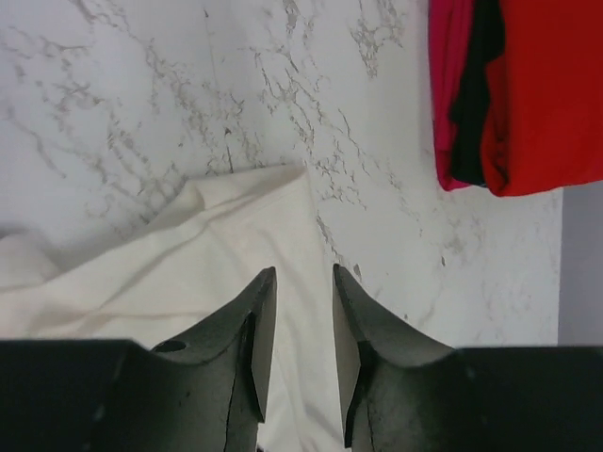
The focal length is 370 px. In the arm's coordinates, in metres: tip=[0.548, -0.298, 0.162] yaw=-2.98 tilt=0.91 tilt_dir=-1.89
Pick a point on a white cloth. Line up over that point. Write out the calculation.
White cloth: pixel (236, 225)
Spot straight below the gripper: (201, 235)
Offset right in the picture ~ 0.028 m
Offset up in the picture ~ 0.007 m
Picture right, in the arm's axes = (cos(yaw), sin(yaw)) = (cos(-2.98), sin(-2.98)) = (-0.987, -0.161)
Picture up, in the arm's axes = (-sin(yaw), cos(yaw)) = (0.161, -0.987)
Move = offset right * picture right + offset up * picture up = 0.028 * (-0.987, -0.161) + 0.007 * (0.161, -0.987) = (-0.027, -0.011) m
New position = tip + move = (0.548, -0.298) + (-0.027, -0.011) = (0.521, -0.309) m
Distance to move = sqrt((-0.027)**2 + (-0.011)**2) = 0.029 m
Lined up already (within 0.02 m)? 0.029 >= 0.02, so no
